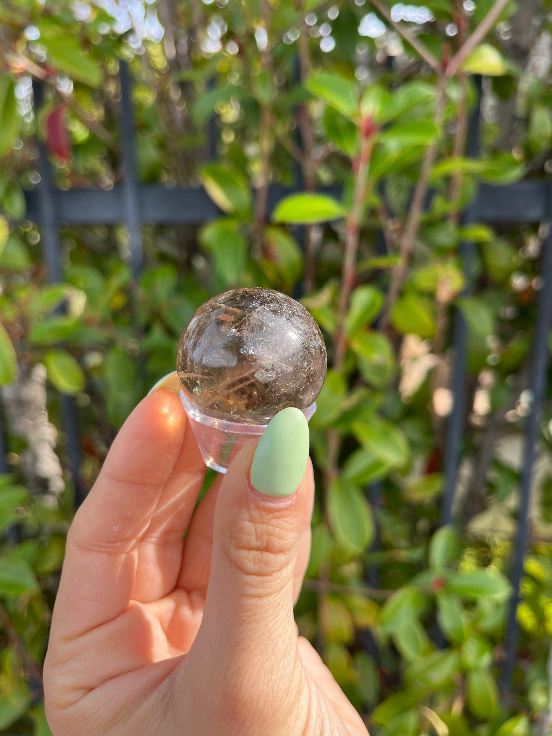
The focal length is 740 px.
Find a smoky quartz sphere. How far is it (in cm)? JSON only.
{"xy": [251, 355], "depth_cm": 15.0}
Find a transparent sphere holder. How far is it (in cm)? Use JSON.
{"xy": [223, 435], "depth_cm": 16.0}
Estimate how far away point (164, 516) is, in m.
0.199
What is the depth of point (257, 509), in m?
0.147
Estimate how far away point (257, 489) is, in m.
0.146
